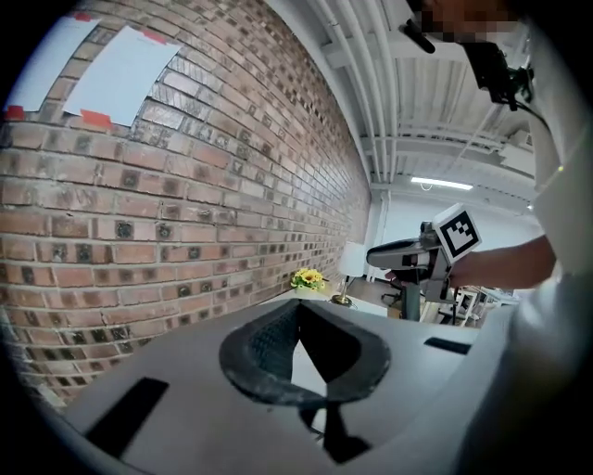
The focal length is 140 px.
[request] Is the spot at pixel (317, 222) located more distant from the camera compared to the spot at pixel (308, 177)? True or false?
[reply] True.
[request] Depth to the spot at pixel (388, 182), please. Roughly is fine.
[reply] 295 cm.
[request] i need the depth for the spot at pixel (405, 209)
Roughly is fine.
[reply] 323 cm.
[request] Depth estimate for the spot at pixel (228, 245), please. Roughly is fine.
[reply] 48 cm.
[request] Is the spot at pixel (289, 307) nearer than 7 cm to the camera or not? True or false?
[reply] False.
